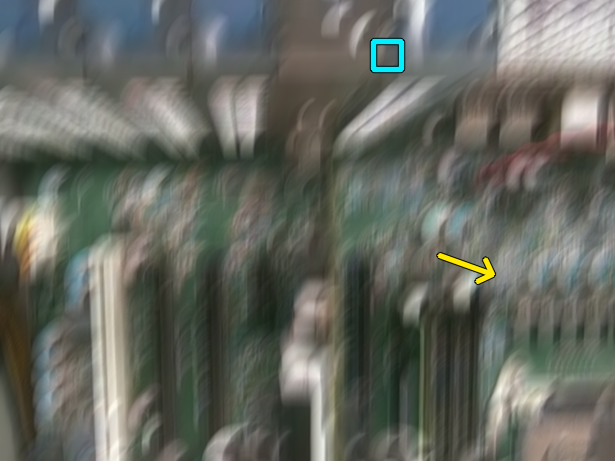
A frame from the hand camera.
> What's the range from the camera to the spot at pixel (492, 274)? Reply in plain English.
Roughly 220 millimetres.
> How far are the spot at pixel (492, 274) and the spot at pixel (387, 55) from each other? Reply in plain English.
Roughly 142 millimetres in a straight line.
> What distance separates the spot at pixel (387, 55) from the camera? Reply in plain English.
It's roughly 105 millimetres from the lens.
